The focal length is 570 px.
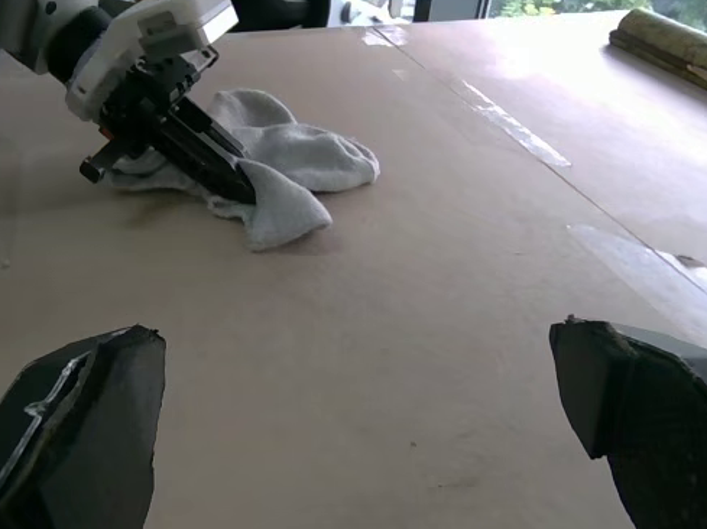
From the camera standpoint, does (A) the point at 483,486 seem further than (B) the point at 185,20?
No

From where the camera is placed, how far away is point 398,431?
0.214 meters

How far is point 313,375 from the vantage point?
23.3 centimetres

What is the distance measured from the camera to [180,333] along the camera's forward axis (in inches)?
9.71

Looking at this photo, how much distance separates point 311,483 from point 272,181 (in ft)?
0.586

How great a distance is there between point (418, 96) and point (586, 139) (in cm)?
13.4

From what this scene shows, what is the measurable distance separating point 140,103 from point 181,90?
24 mm

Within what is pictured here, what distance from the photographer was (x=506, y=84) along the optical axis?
1.663ft

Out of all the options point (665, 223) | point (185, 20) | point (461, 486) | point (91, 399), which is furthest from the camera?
point (665, 223)

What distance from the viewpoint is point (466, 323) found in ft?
0.859

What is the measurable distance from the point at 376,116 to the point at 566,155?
14.0cm

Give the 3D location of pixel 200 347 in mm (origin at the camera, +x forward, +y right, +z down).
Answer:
(241, -66, 36)

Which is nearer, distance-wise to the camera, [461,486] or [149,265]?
[461,486]

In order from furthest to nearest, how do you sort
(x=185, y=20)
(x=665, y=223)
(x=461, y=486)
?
1. (x=665, y=223)
2. (x=185, y=20)
3. (x=461, y=486)

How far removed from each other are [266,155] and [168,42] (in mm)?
106

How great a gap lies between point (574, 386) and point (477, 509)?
0.363 feet

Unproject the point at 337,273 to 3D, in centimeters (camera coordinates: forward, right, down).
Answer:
(28.6, -0.8, 0.5)

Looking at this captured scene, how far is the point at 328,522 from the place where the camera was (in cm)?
18.4

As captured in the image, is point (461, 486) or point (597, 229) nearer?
point (461, 486)

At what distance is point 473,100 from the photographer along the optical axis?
47.4 cm

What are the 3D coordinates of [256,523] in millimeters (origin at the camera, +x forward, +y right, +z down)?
(181, -31, 84)

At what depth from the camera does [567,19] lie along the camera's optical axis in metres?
0.698

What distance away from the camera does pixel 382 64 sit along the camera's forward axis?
53.4cm
